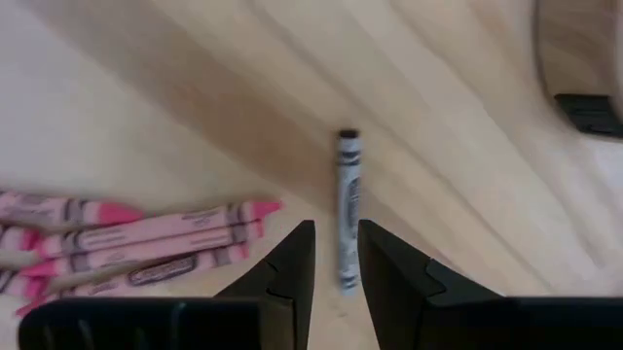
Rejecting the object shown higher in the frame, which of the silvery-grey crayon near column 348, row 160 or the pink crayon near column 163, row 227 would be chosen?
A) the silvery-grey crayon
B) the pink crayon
B) the pink crayon
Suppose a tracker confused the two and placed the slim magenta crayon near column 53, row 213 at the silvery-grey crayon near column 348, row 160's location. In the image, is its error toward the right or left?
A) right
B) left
A) right
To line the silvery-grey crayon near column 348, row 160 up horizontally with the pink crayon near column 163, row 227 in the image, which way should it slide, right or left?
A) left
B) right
A) left
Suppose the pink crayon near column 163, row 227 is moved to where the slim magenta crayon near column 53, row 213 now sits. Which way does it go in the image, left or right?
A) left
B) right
A) left
